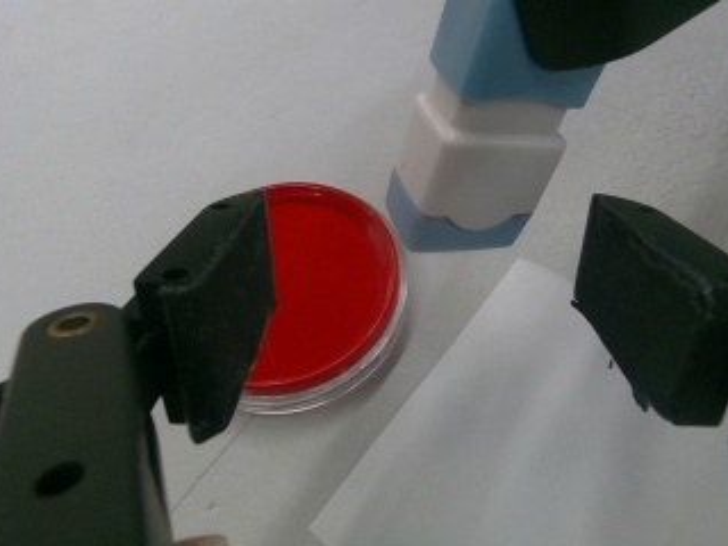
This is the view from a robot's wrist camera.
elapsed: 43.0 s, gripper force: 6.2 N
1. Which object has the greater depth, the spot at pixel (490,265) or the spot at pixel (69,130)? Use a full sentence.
Between the spot at pixel (490,265) and the spot at pixel (69,130), the object deeper in the scene is the spot at pixel (69,130).
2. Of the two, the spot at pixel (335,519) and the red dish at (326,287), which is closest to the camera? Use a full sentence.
Between the spot at pixel (335,519) and the red dish at (326,287), the lens is nearest to the spot at pixel (335,519).
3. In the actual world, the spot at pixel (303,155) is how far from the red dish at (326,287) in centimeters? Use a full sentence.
A string stretched from the spot at pixel (303,155) to the red dish at (326,287) would measure 7.3cm.
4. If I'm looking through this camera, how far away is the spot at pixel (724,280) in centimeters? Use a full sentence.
From the lens, the spot at pixel (724,280) is about 7.0cm away.
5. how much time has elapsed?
43.0 s have elapsed.
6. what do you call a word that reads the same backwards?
A palindrome
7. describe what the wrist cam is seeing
Dark gripper fingers reach in from the edges over a pale surface. A round red item with a clear rim sits near the middle, next to a blue and white blocky object. A sheet of what looks like white paper lies at the lower right.
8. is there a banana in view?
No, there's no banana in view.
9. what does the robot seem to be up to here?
Possibly a pick-and-place on a tabletop
